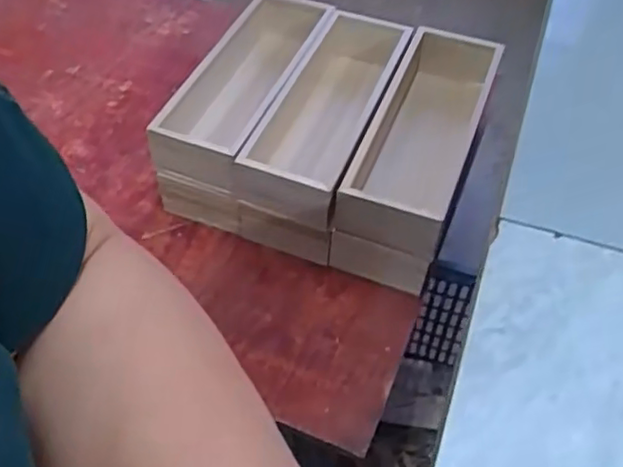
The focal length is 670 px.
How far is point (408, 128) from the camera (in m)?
0.684
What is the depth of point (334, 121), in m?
0.701
